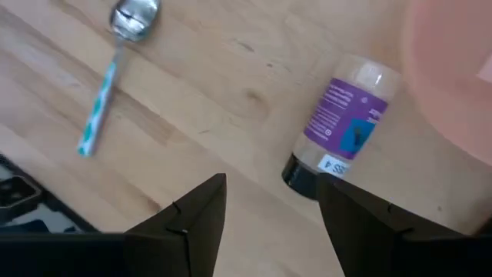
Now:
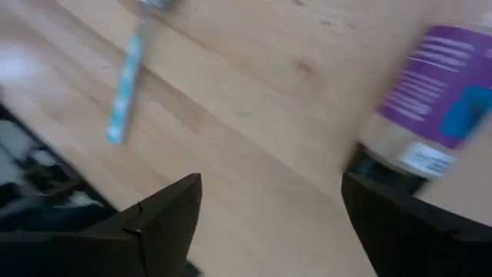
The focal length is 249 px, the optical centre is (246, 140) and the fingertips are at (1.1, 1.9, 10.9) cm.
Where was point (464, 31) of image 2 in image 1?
[348, 85]
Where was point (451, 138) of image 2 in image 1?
[346, 152]
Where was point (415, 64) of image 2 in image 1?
[324, 102]
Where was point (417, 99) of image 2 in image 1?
[324, 125]
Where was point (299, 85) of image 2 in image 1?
[250, 110]
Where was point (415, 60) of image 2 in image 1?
[325, 99]
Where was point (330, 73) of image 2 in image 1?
[273, 102]
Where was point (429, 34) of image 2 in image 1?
[332, 83]
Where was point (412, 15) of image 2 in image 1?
[325, 67]
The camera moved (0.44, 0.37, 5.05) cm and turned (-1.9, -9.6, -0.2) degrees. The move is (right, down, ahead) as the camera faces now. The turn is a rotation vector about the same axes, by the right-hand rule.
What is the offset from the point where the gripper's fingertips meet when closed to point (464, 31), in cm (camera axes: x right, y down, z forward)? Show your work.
Match in image 1: (348, 85)
Lens distortion: small
Corrected for the turn = (348, 85) rotated by (1.9, 9.6, 0.2) degrees = (402, 71)
Shift in x = 402 - 464 = -62 px
Pixels from centre = 402 - 246 = 156 px
Depth = (focal length * move right - pixels from centre * move ahead) / shift = (249 * 0.44 - 156 * 5.05) / (-62) = (109.56 - 787.8) / (-62) = -678.24 / (-62) = 10.9 cm
Right of the camera = (x - centre x) * depth / focal length = (464 - 246) * 10.9 / 249 = 9.5 cm
Down from the camera = (y - centre y) * depth / focal length = (31 - 140) * 10.9 / 249 = -4.8 cm
Offset = (right, down, depth) - fingertips = (9.5, -4.8, 10.9) - (1.1, 1.9, 10.9) = (8.4, -6.7, 0.0) cm
Between the fingers? no
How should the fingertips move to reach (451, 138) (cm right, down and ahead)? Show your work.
Match in image 1: (346, 152)
Lens distortion: small
Corrected for the turn = (346, 152) rotated by (1.9, 9.6, 0.2) degrees = (398, 145)
Shift in x = 398 - 451 = -53 px
Pixels from centre = 398 - 246 = 152 px
Depth = (focal length * move right - pixels from centre * move ahead) / shift = (249 * 0.44 - 152 * 5.05) / (-53) = (109.56 - 767.6) / (-53) = -658.04 / (-53) = 12.4 cm
Right of the camera = (x - centre x) * depth / focal length = (451 - 246) * 12.4 / 249 = 10.2 cm
Down from the camera = (y - centre y) * depth / focal length = (138 - 140) * 12.4 / 249 = -0.1 cm
Offset = (right, down, depth) - fingertips = (10.2, -0.1, 12.4) - (1.1, 1.9, 10.9) = (9.1, -2.0, 1.5) cm
Between the fingers? no
